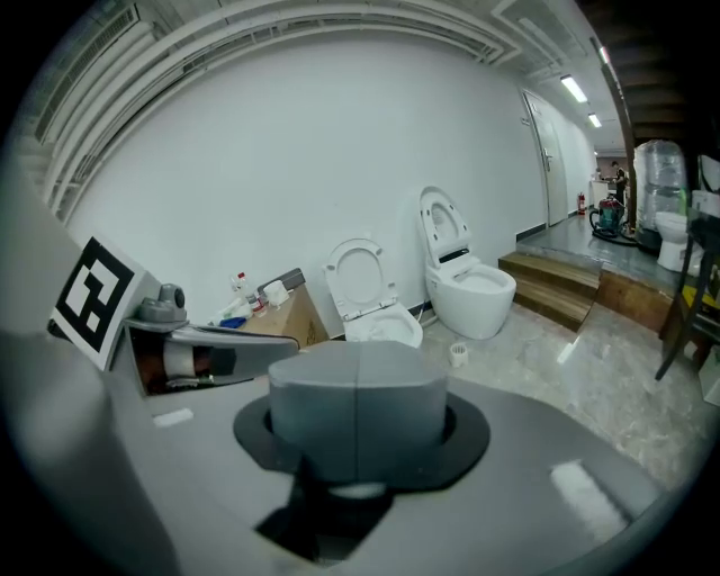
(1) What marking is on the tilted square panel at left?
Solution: It has a black and white blocky marker pattern, like a fiducial tag.
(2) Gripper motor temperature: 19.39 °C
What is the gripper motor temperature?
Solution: 19.39 °C
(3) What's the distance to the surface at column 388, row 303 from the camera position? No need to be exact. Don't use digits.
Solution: thirty-eight inches
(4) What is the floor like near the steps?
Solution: Shiny, grey, marble-like floor
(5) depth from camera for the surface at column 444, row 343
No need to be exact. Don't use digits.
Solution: forty-two inches
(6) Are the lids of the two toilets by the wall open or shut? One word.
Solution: Open
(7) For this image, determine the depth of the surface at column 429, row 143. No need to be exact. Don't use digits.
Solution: forty-one inches
